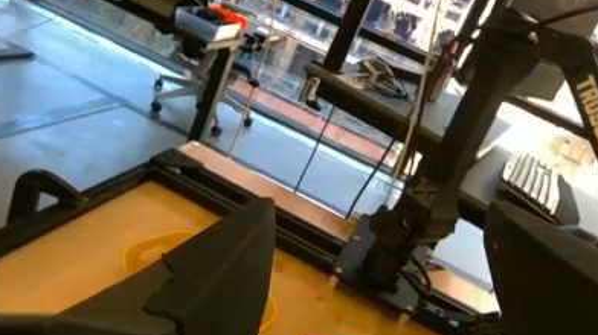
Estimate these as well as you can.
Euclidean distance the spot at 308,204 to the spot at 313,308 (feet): 0.8
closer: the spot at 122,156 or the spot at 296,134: spot at 122,156
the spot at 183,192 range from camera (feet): 2.4
